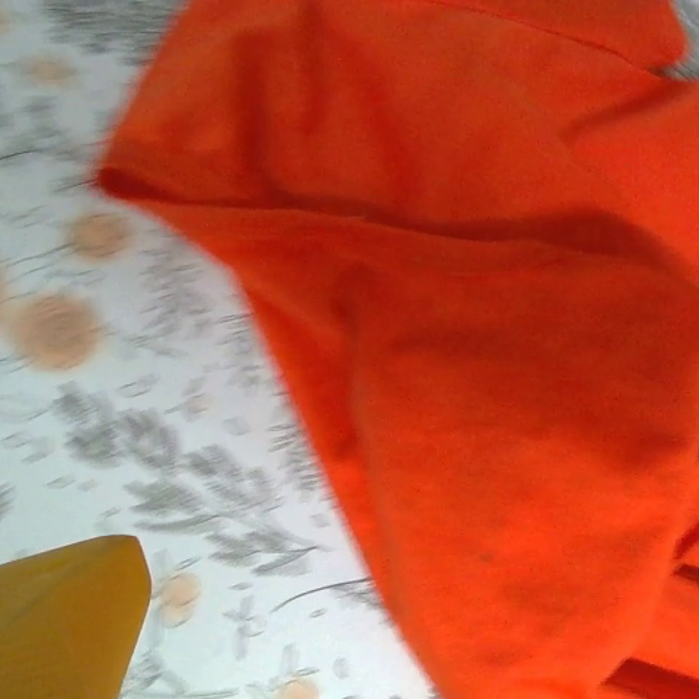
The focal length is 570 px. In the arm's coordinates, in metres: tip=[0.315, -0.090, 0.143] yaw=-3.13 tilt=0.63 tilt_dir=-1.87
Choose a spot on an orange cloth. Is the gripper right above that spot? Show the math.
Orange cloth: pixel (540, 268)
Where the gripper would land: (358, 490)
Offset right in the picture ≈ 0.067 m
Offset up in the picture ≈ 0.081 m
Picture right, in the arm's axes = (cos(yaw), sin(yaw)) = (cos(-3.13), sin(-3.13)) = (-1.000, -0.012)
Picture up, in the arm's axes = (-sin(yaw), cos(yaw)) = (0.012, -1.000)
Move = offset right × picture right + offset up × picture up = 0.067 × (-1.000, -0.012) + 0.081 × (0.012, -1.000) = (-0.066, -0.082) m
New position = tip + move = (0.315, -0.090) + (-0.066, -0.082) = (0.249, -0.172) m
Length of the move = √((-0.066)² + (-0.082)²) = 0.105 m
Lined up (within 0.02 m)? 0.105 ≥ 0.02, so no
